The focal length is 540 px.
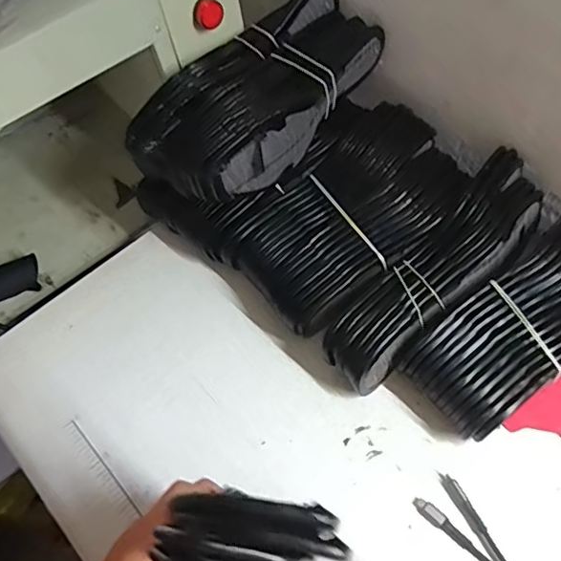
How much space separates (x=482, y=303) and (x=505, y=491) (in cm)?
16.0

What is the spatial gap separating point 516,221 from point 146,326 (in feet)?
1.246

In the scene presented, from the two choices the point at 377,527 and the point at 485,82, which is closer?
the point at 377,527

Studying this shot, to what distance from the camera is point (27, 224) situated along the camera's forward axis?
67.9 centimetres

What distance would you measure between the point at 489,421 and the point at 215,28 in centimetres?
45.5

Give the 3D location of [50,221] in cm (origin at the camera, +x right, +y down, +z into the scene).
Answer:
(-29.1, -7.5, 68.1)

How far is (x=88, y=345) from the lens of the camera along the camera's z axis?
55.2 centimetres

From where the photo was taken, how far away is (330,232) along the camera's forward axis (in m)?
0.524

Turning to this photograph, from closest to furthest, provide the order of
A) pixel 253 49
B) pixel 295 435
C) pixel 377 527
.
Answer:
1. pixel 377 527
2. pixel 295 435
3. pixel 253 49

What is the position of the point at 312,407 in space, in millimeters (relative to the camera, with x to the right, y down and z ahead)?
(29, 118, 500)

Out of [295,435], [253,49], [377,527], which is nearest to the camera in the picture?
[377,527]

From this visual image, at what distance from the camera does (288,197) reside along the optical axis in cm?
55.7

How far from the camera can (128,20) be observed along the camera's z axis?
1.588ft

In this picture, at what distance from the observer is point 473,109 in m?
0.567

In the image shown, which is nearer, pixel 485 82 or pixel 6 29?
pixel 6 29

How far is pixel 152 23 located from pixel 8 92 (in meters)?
0.146

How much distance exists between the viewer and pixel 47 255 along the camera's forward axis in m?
0.662

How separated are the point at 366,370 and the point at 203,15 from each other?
376 mm

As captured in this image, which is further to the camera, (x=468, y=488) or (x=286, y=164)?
(x=286, y=164)

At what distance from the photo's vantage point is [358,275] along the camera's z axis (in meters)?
0.503

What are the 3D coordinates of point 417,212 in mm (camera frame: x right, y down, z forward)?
(129, -64, 503)

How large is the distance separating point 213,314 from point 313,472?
0.621 feet

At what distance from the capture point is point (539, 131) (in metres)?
0.533
